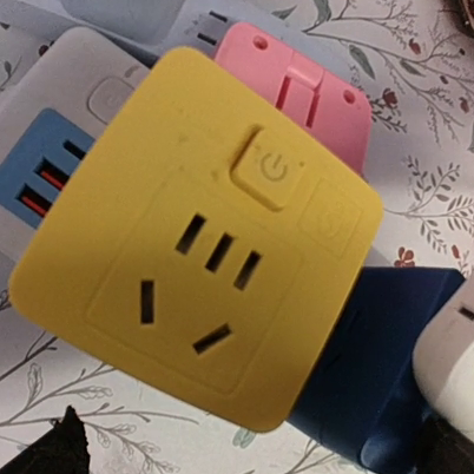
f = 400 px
If I exchange the positions of the yellow socket cube at pixel <195, 237> and the pink cube at pixel <308, 89>, which way does the yellow socket cube at pixel <195, 237> travel in this photo, right or left? Answer: right
If the image is revealed gradually from the bottom up, which of the yellow socket cube at pixel <195, 237> or the pink cube at pixel <308, 89> appears first? Answer: the yellow socket cube
